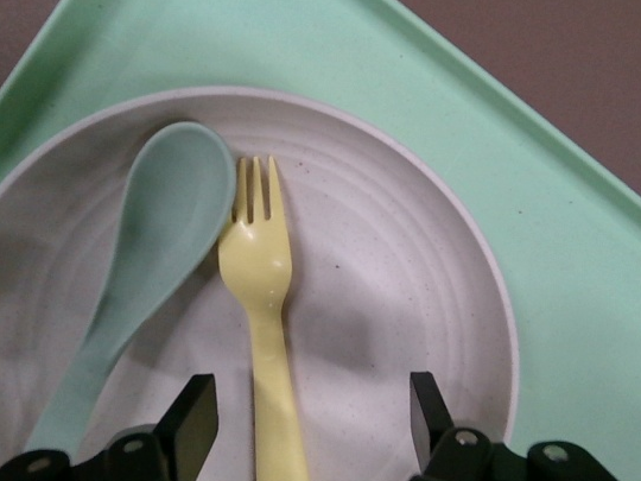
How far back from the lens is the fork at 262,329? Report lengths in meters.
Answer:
0.170 m
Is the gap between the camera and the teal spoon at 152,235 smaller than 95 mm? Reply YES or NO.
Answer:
NO
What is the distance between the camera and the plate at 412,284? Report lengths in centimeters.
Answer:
18.0 cm
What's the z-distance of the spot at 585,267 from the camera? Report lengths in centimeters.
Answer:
18.1 cm
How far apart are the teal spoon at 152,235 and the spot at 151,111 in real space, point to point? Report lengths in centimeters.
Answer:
4.2 cm
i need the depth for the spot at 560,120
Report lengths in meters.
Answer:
0.175 m
